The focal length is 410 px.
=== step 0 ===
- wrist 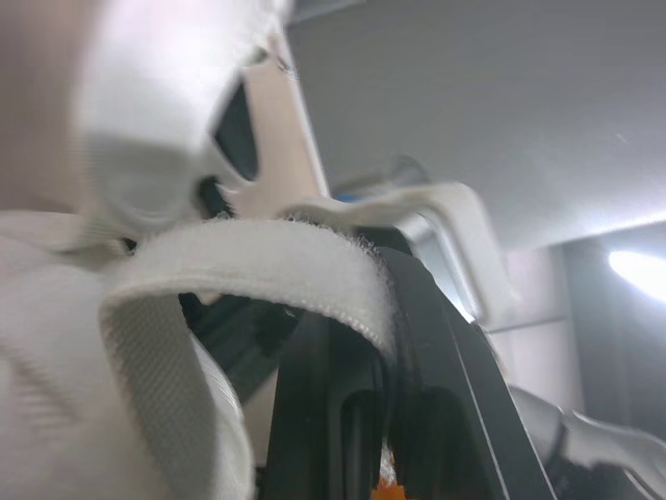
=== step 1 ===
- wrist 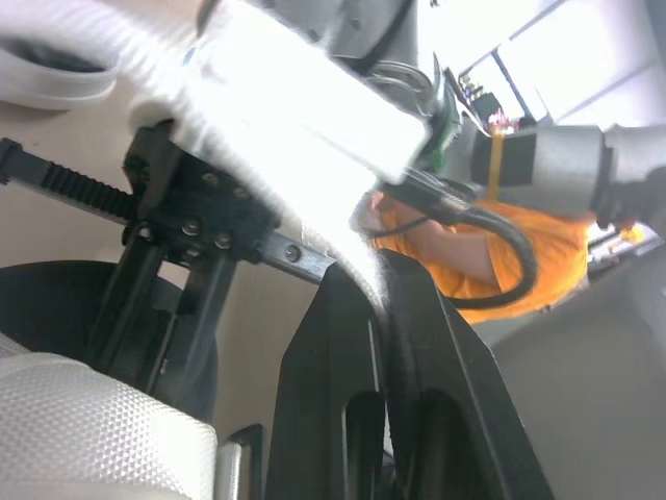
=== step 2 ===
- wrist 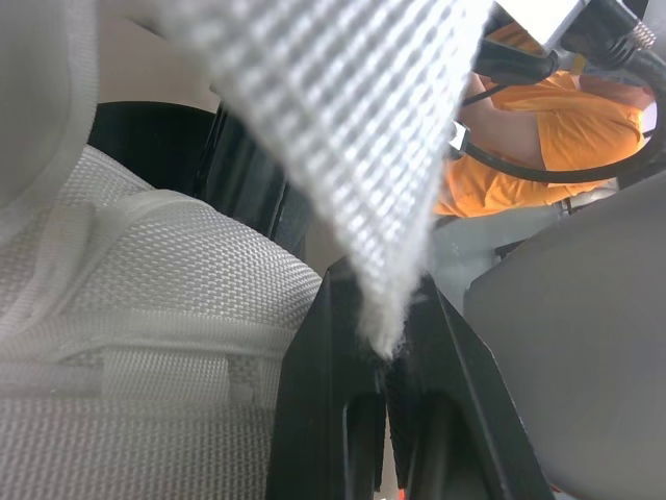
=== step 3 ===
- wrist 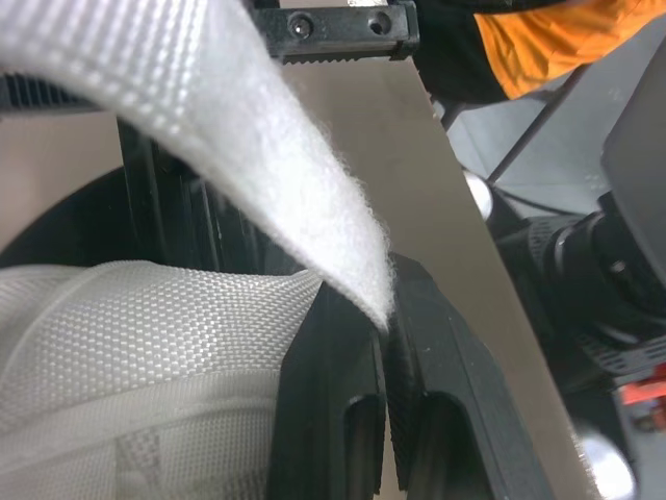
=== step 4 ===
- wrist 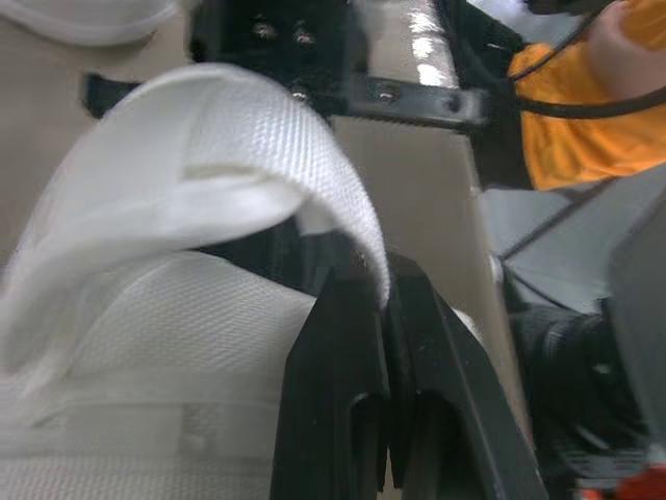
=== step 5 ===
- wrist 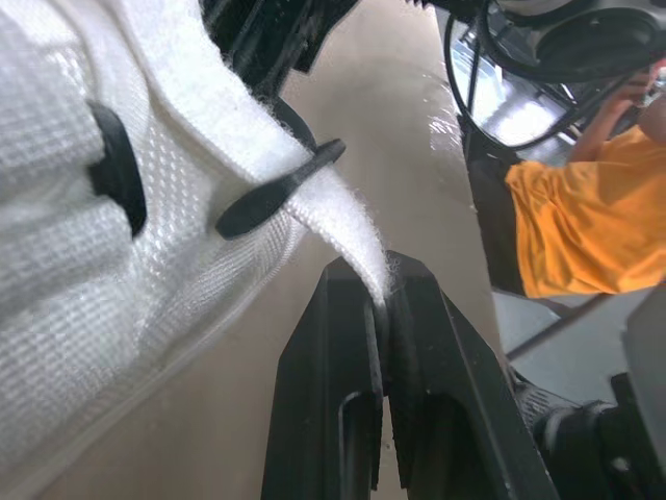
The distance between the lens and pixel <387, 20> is 35 centimeters.
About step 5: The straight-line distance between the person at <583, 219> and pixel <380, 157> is 78 centimeters.
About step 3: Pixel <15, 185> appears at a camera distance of 14 centimeters.
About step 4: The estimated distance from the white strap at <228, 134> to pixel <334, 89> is 5 centimeters.
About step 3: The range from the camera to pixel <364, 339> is 7 centimeters.
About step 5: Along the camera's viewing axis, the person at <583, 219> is 82 centimeters out.
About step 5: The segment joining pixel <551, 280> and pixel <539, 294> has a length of 4 centimeters.
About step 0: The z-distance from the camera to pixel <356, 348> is 6 centimeters.
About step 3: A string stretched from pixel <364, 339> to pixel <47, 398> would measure 6 centimeters.
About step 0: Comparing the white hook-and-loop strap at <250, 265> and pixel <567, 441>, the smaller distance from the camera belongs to the white hook-and-loop strap at <250, 265>.
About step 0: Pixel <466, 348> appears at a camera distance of 6 centimeters.
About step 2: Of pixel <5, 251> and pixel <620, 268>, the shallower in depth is pixel <5, 251>.
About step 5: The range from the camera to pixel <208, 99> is 6 centimeters.
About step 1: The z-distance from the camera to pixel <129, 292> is 12 centimeters.
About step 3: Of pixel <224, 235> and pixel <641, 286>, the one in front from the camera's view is pixel <224, 235>.
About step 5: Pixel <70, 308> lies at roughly 5 centimeters from the camera.
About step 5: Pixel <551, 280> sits 85 centimeters from the camera.
